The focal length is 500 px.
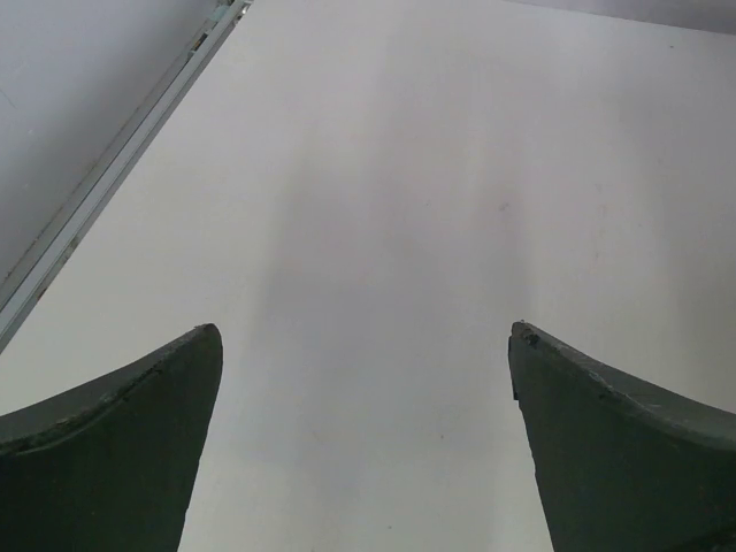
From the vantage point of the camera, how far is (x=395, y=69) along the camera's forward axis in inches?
15.39

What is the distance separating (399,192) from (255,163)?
0.10 m

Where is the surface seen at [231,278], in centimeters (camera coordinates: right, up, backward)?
(-7.7, -0.2, -28.0)

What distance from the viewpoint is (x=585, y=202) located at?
0.32 m

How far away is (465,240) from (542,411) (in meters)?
0.18

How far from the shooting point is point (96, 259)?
0.939ft

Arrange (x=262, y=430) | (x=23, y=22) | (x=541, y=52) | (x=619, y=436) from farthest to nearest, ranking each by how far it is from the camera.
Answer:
(x=541, y=52) → (x=23, y=22) → (x=262, y=430) → (x=619, y=436)

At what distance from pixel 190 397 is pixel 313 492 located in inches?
4.73

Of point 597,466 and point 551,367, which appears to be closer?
point 597,466

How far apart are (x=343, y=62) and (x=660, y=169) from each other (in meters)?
0.25

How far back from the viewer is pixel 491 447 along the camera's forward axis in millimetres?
231

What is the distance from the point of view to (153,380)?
0.10 metres

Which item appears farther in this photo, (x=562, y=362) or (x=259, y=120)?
(x=259, y=120)

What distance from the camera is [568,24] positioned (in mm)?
433

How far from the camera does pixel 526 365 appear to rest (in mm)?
134

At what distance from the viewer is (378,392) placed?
24.5cm

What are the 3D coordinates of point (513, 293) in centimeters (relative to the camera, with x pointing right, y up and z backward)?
(8.2, -1.0, -27.8)

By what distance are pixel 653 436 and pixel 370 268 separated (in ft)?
0.71

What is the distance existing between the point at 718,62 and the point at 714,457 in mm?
466

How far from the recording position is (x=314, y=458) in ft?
0.74

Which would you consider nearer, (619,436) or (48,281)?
(619,436)

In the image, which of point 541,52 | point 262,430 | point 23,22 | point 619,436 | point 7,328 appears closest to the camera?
point 619,436

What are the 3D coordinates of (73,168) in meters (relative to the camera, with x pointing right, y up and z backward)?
(-0.207, 0.075, -0.345)
